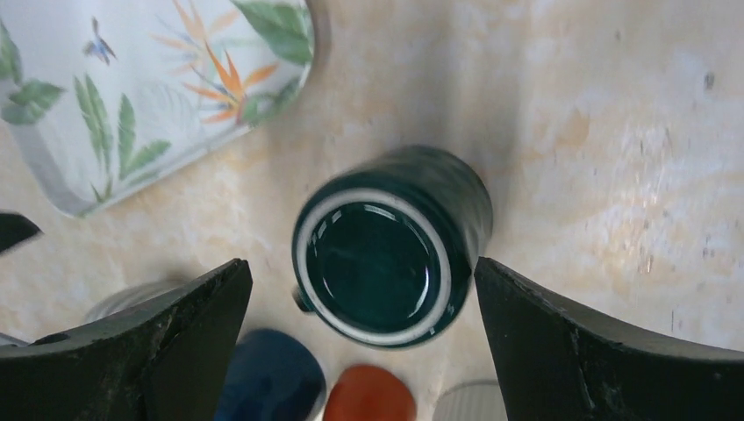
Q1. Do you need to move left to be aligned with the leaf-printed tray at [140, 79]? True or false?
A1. True.

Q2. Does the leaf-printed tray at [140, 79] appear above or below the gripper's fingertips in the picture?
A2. Above.

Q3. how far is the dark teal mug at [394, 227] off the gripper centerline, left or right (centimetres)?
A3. 1.3 cm right.

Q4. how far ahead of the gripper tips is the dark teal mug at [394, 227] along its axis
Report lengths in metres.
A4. ~0.010 m.

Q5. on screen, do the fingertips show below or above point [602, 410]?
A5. Above.

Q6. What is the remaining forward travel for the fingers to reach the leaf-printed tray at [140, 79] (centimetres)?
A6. ~17.6 cm.

